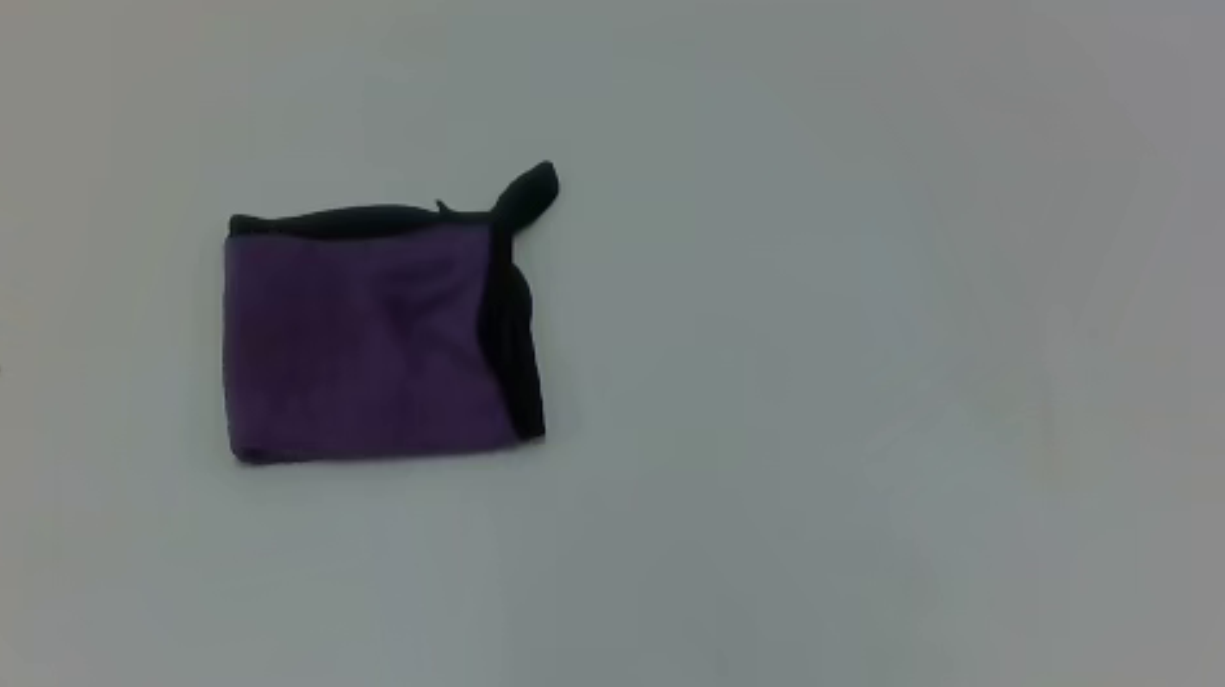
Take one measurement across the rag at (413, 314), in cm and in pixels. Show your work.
Physical size: about 11.4 cm
Edges: (222, 327), (531, 307)
Size in the image = sqrt((531 - 222)^2 + (327 - 307)^2) = 310 px
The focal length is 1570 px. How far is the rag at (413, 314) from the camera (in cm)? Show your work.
Distance from the camera = focal length * physical size / size in the image = 1570 * 11.4 / 310 = 57.7 cm
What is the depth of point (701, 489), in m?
0.546
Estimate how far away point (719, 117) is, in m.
0.642
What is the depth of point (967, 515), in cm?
53.7
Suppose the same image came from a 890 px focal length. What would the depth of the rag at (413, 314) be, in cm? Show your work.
Distance from the camera = focal length * physical size / size in the image = 890 * 11.4 / 310 = 32.7 cm
